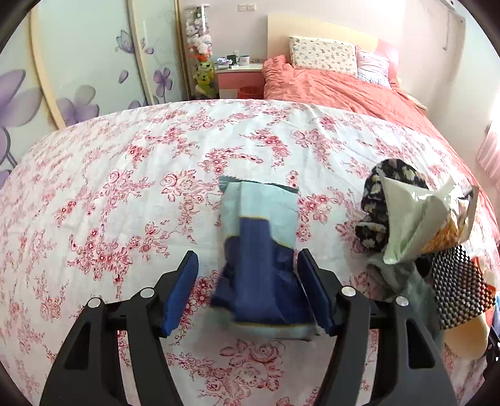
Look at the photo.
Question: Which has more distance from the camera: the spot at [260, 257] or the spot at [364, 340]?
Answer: spot at [260, 257]

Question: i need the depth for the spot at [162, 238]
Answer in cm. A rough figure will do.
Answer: 14

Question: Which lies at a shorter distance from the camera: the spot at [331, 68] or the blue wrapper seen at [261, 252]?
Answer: blue wrapper seen at [261, 252]

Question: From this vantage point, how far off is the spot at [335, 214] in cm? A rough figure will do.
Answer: 15

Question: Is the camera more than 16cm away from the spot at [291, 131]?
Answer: Yes

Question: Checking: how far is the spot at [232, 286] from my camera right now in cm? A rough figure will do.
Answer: 8

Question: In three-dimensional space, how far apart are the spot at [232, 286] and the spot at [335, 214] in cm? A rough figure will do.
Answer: 11

